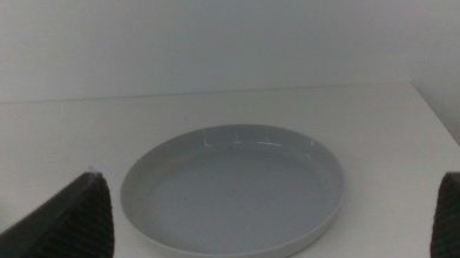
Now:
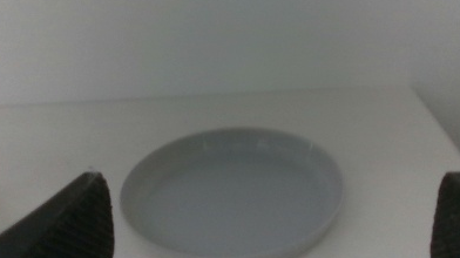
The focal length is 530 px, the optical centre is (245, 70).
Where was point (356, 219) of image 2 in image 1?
[356, 207]
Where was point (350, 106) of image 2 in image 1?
[351, 93]
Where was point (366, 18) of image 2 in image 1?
[368, 4]
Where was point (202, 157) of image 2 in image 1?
[203, 145]
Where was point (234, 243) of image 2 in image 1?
[235, 231]
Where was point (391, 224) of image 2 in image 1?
[392, 212]
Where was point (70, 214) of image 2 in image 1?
on the gripper
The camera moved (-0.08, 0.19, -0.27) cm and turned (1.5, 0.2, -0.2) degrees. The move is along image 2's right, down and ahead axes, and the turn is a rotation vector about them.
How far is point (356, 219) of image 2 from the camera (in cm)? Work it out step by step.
Match in image 1: (356, 207)
Lens distortion: small
Without the rotation = (356, 207) rotated by (-1.5, -0.2, 0.2) degrees = (354, 222)
Shift in y = 222 - 219 = 3 px, too small to triangulate
Depth by eye ≈ 43.9 cm
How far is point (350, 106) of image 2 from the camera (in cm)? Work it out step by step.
Match in image 1: (351, 93)
Lens distortion: small
Without the rotation = (351, 93) rotated by (-1.5, -0.2, 0.2) degrees = (349, 107)
Shift in x = 349 - 350 = -1 px, too small to triangulate
Depth by eye ≈ 63.7 cm
